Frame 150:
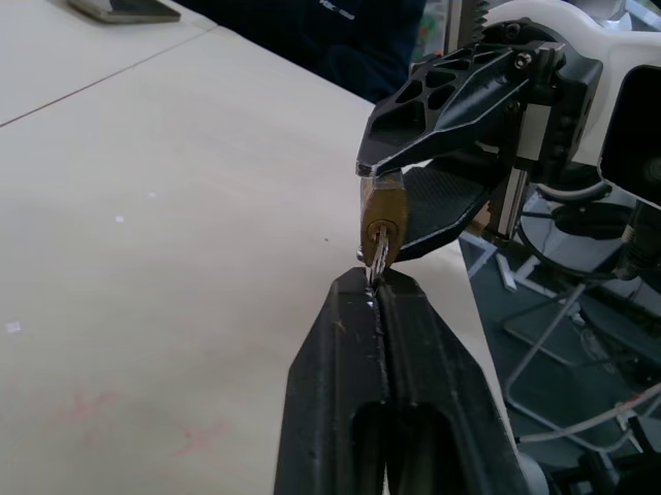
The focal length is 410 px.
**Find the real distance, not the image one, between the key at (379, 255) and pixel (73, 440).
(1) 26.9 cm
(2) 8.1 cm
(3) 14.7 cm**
(3) 14.7 cm

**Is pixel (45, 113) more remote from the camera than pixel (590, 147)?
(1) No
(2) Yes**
(2) Yes

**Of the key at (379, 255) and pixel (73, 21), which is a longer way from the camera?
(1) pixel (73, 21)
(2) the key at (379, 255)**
(1) pixel (73, 21)

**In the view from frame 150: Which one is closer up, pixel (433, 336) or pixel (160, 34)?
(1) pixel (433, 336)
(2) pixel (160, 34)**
(1) pixel (433, 336)

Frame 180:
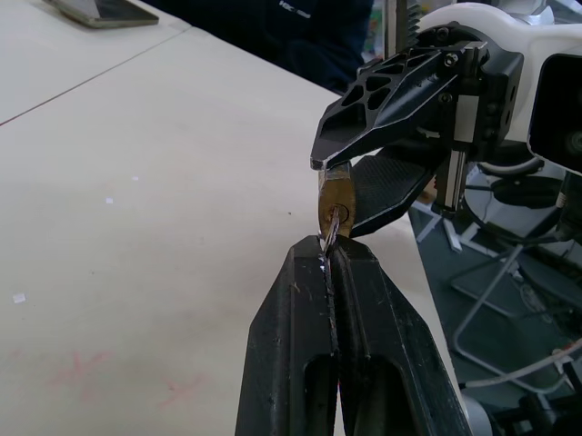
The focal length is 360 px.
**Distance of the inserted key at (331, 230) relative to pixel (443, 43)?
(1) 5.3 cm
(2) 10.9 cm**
(2) 10.9 cm

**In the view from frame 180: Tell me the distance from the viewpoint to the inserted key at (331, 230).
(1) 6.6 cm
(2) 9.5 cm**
(2) 9.5 cm

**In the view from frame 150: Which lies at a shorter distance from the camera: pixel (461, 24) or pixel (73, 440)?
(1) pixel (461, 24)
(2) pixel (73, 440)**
(1) pixel (461, 24)

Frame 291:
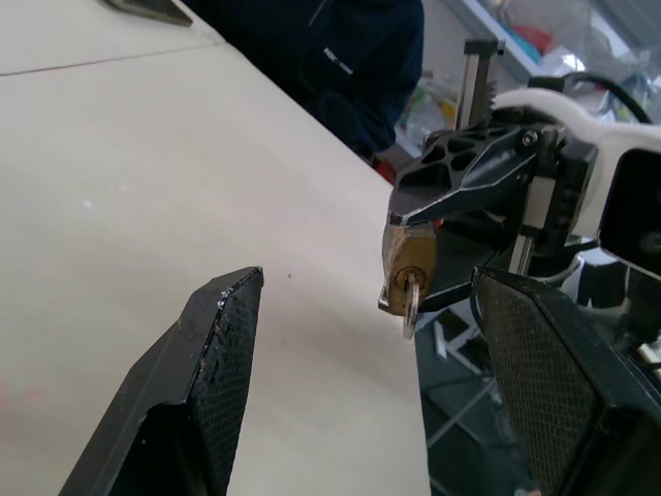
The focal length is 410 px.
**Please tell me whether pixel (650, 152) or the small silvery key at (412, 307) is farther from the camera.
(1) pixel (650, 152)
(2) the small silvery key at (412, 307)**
(1) pixel (650, 152)

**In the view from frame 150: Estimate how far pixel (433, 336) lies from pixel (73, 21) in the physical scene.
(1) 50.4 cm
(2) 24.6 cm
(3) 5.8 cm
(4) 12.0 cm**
(1) 50.4 cm

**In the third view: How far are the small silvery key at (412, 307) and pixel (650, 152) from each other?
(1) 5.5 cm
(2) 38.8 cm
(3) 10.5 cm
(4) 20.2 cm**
(3) 10.5 cm

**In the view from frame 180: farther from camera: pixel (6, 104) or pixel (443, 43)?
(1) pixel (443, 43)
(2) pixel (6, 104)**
(2) pixel (6, 104)

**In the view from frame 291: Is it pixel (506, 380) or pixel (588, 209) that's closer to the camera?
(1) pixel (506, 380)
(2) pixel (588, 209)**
(1) pixel (506, 380)

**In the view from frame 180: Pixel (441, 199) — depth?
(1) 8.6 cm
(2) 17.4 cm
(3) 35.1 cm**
(2) 17.4 cm

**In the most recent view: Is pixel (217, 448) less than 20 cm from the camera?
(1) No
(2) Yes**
(2) Yes

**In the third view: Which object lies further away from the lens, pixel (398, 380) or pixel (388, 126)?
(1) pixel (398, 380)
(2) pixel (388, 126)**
(2) pixel (388, 126)

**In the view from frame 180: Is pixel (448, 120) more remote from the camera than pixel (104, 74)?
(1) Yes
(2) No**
(2) No

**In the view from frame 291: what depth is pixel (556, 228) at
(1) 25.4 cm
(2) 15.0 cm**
(2) 15.0 cm

